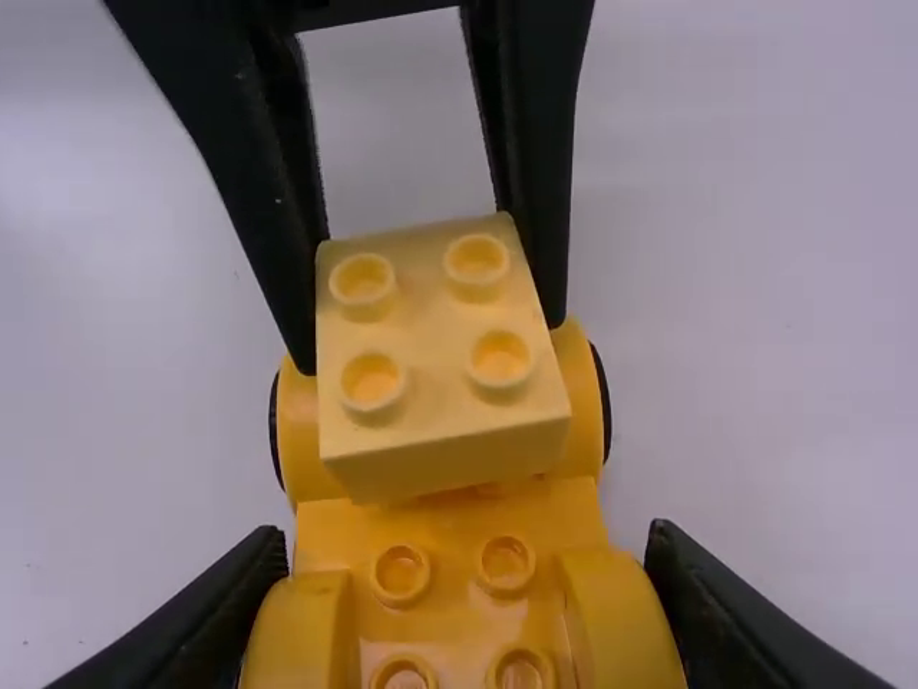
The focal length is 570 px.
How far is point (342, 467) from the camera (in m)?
0.076
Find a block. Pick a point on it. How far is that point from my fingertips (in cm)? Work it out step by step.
Where the fingertips would meet: at (464, 557), depth ≈ 9.5 cm
Block: at (441, 383), depth ≈ 7.8 cm
Forward = object depth − fingertip depth = 7.8 − 9.5 = -1.7 cm
Right of the fingertips ≈ -0.3 cm
Down from the fingertips ≈ -3.0 cm
Straight-line distance = √(forward² + right² + down²) = √((-1.7)² + (-0.3)² + (-3.0)²) = 3.5 cm
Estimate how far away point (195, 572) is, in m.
0.110
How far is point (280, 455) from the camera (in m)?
0.096
